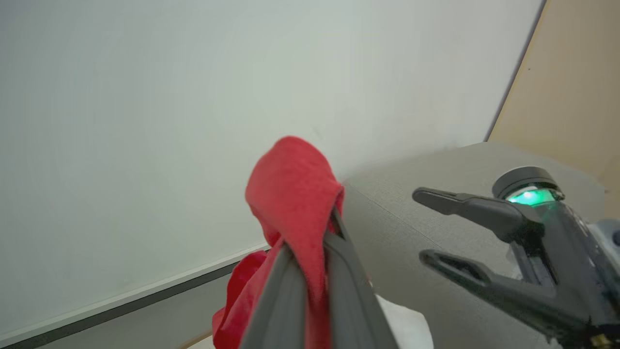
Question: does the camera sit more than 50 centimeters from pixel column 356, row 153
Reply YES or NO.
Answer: YES

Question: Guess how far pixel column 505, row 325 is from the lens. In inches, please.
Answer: 15.4 inches

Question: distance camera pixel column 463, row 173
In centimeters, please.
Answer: 75.0 centimeters

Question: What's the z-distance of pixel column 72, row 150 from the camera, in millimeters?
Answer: 404 millimeters

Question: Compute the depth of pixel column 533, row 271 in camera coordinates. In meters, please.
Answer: 0.140 meters

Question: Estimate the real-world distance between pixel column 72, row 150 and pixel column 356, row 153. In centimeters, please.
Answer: 74.0 centimeters

